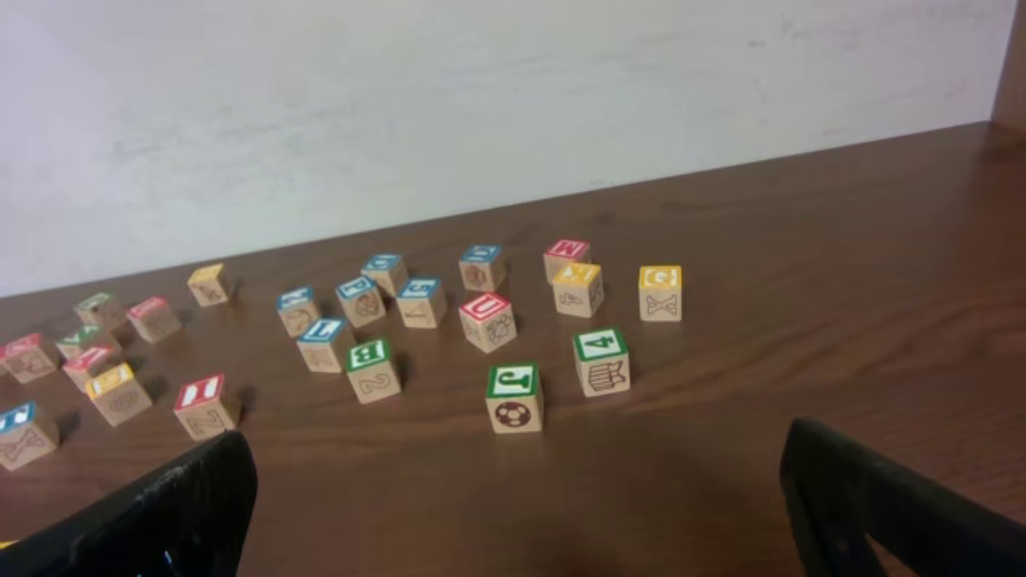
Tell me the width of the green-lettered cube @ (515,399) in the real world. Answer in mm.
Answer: 33
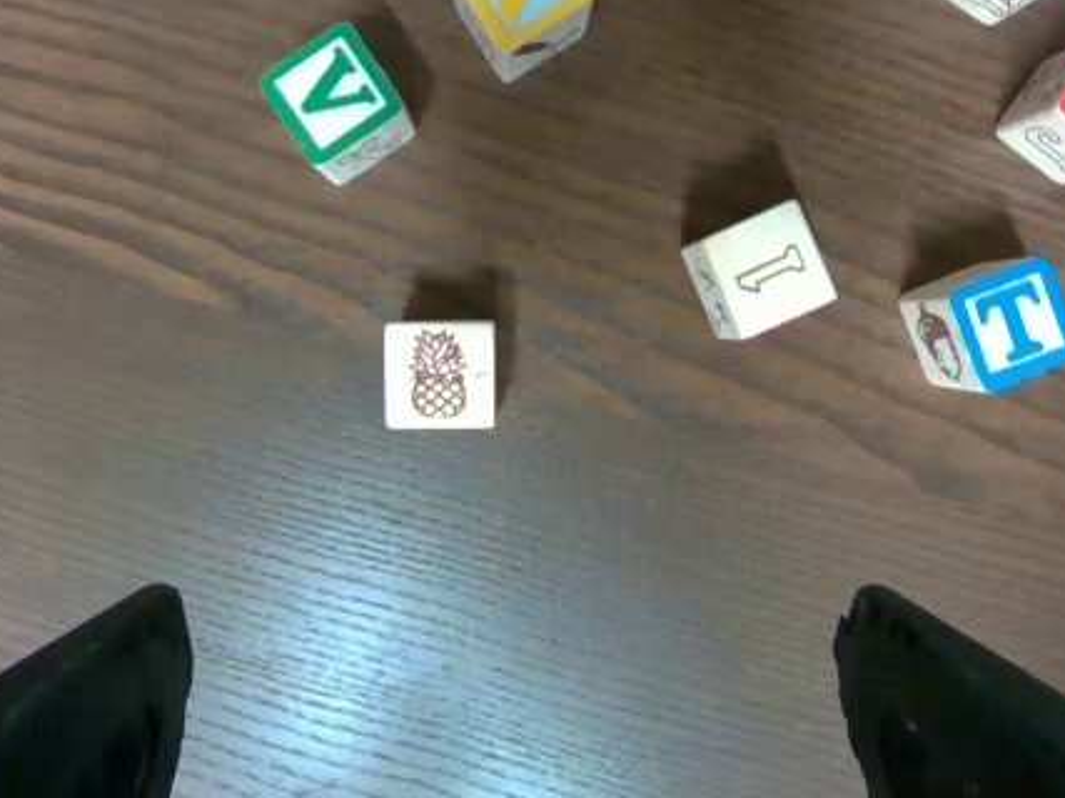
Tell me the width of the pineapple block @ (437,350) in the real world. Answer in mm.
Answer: 30
